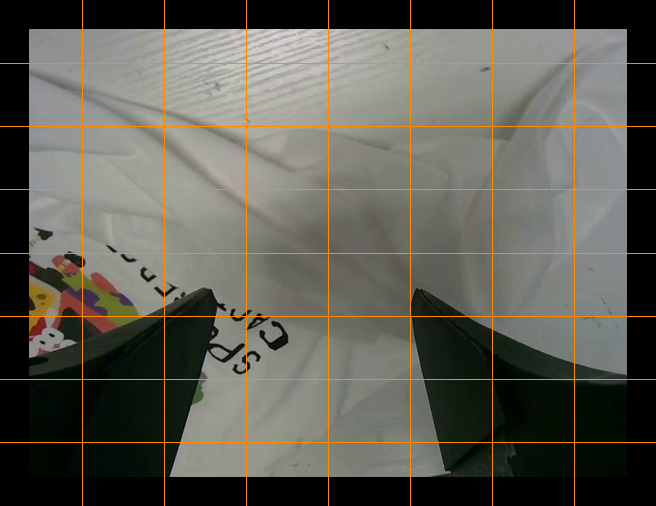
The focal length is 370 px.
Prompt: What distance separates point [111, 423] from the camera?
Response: About 3.1 inches from the camera.

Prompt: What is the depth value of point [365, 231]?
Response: Depth: 8.7 inches.

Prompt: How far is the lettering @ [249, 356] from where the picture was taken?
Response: It's 10.4 inches away.

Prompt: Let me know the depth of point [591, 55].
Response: Depth: 7.1 inches.

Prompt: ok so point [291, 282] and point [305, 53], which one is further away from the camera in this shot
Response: point [291, 282]

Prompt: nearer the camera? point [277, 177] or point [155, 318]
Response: Point [155, 318] is closer to the camera.

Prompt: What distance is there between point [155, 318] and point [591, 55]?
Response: Looks like 9.0 inches.

